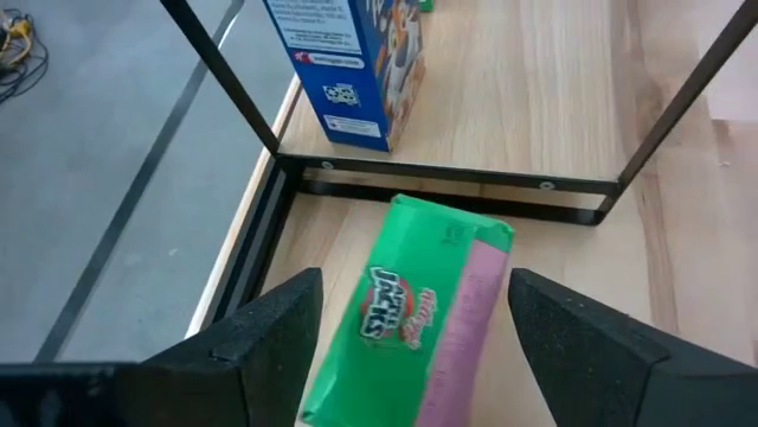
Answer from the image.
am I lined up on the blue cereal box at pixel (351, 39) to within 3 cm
No.
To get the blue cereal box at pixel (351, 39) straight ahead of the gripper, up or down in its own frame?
Up.
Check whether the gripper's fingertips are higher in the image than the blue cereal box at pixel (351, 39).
No.
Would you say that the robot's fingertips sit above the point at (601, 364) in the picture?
Yes.
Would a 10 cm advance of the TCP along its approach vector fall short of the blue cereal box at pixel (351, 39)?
No.
